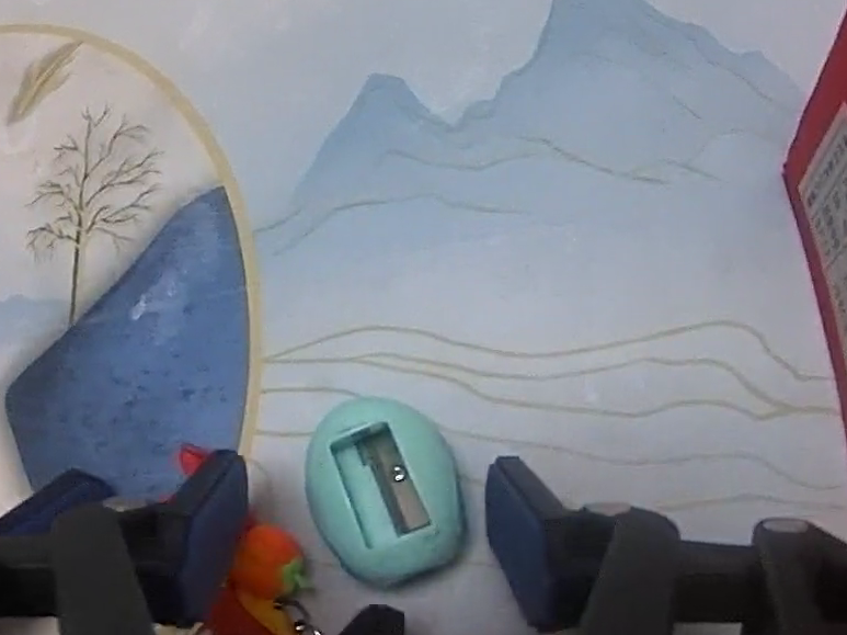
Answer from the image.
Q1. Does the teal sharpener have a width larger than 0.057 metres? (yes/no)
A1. no

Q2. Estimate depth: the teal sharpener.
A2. about 0.163 metres

